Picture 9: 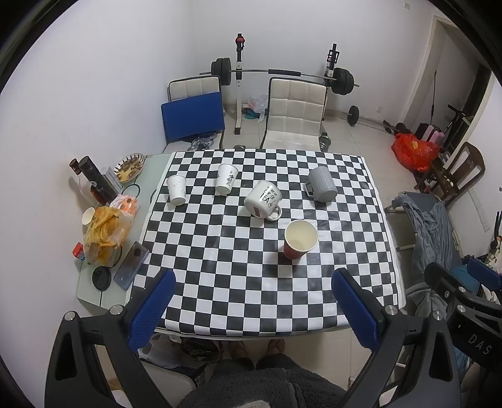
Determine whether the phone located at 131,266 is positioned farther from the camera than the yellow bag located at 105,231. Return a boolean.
True
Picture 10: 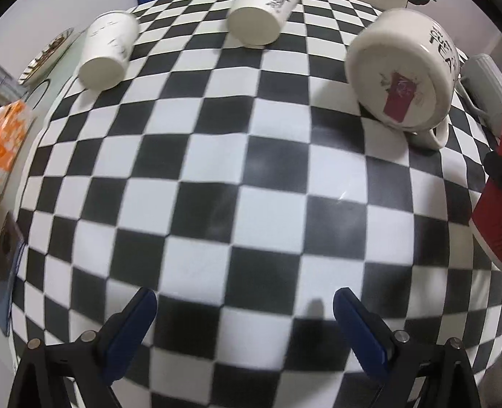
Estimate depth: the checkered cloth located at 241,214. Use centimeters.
13.9 centimeters.
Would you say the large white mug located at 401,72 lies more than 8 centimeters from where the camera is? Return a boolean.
True
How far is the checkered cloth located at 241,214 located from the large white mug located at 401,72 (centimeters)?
14.4 centimeters.
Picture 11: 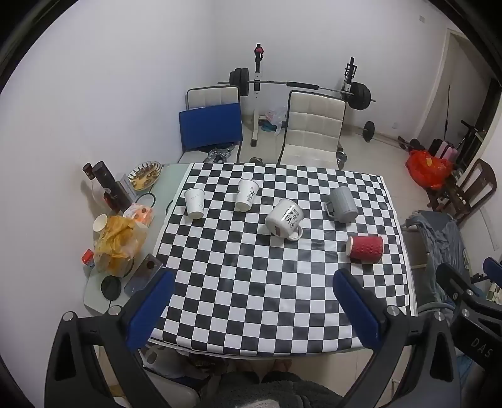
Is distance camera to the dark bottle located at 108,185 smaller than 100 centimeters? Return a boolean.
True
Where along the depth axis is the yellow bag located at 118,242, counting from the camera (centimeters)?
40.2 centimeters.
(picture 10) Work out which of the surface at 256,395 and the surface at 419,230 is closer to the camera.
The surface at 256,395.
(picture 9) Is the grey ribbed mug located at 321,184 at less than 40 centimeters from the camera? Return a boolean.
False
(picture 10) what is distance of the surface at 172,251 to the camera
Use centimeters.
13.4 centimeters.
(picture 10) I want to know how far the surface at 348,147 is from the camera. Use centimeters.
15.0 centimeters.
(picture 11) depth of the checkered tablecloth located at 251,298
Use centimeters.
47.9 centimeters.
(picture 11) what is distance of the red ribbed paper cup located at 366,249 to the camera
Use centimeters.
48.3 centimeters.
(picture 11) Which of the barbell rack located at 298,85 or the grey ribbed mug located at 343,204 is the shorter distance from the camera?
The grey ribbed mug.
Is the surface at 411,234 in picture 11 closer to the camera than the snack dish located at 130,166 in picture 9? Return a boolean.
False
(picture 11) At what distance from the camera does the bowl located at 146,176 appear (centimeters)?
73.9 centimeters.
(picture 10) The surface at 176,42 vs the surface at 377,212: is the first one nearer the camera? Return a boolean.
False
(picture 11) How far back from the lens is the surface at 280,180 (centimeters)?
72.4 centimeters.
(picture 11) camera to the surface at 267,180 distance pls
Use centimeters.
72.2 centimeters.
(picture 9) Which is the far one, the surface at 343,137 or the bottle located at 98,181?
The surface at 343,137.
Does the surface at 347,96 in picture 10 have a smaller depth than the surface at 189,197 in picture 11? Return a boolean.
True
